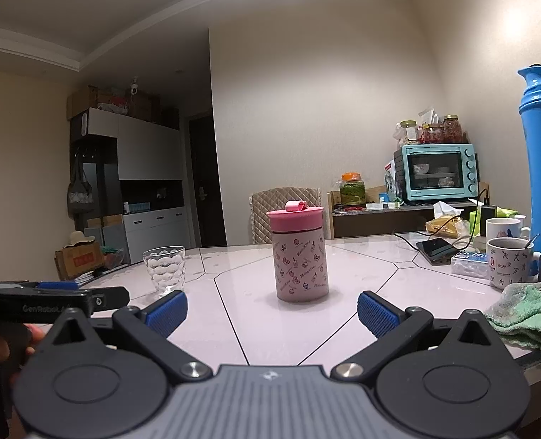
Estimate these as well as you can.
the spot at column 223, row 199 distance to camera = 1.78 m
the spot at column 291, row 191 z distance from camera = 1.52 m
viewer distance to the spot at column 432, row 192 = 1.17 m
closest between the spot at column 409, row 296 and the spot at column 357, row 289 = the spot at column 409, row 296
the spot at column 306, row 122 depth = 1.57 m
